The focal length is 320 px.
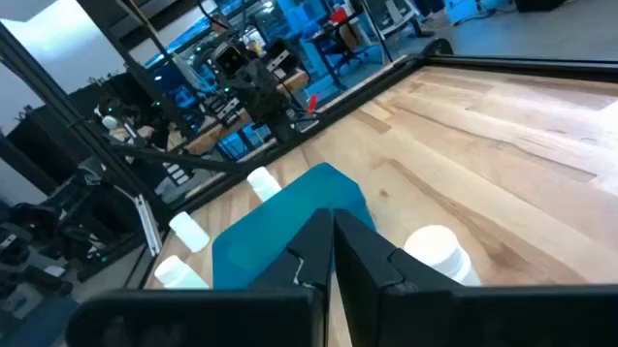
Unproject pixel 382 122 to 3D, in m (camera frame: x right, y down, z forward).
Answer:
(0.140, -0.097, 0.600)

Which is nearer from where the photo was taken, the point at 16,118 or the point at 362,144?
the point at 362,144

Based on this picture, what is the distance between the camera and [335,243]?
9.3 cm

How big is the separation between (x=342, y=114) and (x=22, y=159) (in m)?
4.038

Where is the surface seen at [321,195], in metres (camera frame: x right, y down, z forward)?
(0.014, 0.024, 0.356)

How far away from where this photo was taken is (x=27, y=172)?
10.988ft

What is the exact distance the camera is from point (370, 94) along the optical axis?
29.30 inches

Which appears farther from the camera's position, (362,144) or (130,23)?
(130,23)

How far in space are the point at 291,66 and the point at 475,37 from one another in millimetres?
3521

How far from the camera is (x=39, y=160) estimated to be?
10.967 feet

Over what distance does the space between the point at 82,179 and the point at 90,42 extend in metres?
3.401

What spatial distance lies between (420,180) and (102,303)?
396mm

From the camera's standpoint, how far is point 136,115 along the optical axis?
7.190ft

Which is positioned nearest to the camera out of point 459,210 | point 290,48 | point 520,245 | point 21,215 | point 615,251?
point 615,251

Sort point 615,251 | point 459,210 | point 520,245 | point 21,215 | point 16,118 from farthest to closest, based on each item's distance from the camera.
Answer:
point 16,118
point 21,215
point 459,210
point 520,245
point 615,251

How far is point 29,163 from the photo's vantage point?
333.2cm

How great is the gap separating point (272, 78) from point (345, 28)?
3.485m

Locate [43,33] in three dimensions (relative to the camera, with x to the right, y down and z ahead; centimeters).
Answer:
(-285.9, -150.8, 334.6)

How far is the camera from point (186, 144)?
1.804 m

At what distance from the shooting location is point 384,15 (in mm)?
3298

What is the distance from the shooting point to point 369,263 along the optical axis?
7.0 cm

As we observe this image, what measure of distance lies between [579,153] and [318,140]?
1.583 feet

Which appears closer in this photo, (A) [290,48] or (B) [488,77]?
(B) [488,77]
